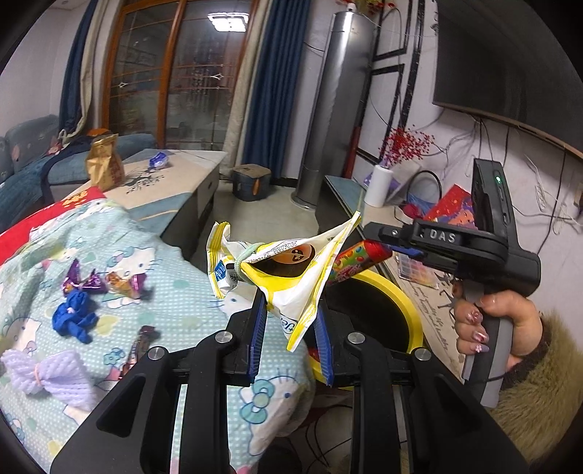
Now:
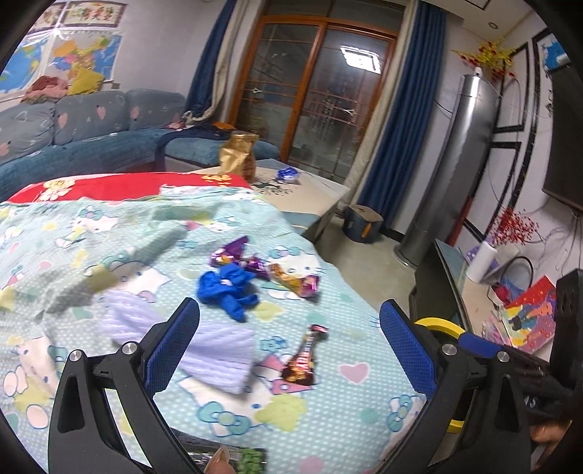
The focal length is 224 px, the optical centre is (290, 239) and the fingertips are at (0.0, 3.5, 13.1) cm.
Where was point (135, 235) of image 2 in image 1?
[12, 294]
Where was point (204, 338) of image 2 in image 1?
[52, 369]
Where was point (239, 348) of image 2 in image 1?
[72, 370]
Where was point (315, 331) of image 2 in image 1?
[141, 334]
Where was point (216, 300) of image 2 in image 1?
[66, 330]
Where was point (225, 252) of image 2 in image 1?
[68, 280]
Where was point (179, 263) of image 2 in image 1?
[45, 304]
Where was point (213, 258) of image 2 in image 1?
[63, 289]
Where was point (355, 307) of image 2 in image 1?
[190, 291]
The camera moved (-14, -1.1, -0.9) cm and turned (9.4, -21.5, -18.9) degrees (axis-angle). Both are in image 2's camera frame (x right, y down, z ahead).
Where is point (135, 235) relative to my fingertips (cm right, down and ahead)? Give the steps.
Same point in image 1: (12, 294)
Lens distortion: too large to triangulate
Depth ≈ 26.8 cm
Right of the camera ≈ -22.5 cm
Down from the camera ≈ -0.6 cm
From the fingertips = (right, down, depth) - fingertips = (-22.5, -0.6, 26.8) - (0.0, 3.5, 13.1) = (-22.5, -4.1, 13.7) cm
Between the fingers? no
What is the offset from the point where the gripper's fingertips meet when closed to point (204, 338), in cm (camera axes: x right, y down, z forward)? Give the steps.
Same point in image 1: (52, 369)
Lens distortion: too large to triangulate
Depth ≈ 16.4 cm
Right of the camera ≈ -7.2 cm
Down from the camera ≈ 8.2 cm
From the fingertips = (right, down, depth) - fingertips = (-7.2, 8.2, 16.4) - (0.0, 3.5, 13.1) = (-7.2, 4.7, 3.3) cm
Between the fingers? no
